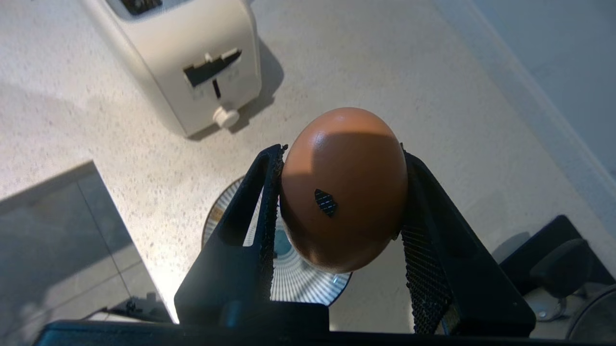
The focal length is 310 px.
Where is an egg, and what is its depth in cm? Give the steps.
Position in the image: (343, 179)
Edges: (281, 188), (406, 192)
Span in the image = √((406 - 281)² + (192 - 188)²) = 125 px
True span ≈ 4.0 cm
Depth = focal length · true span / span in the image = 310 · 4.0 / 125 = 9.9 cm
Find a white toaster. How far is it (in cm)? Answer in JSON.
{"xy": [183, 41], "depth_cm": 26.1}
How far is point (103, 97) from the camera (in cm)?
39.8
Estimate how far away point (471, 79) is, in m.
0.49
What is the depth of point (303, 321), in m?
0.06
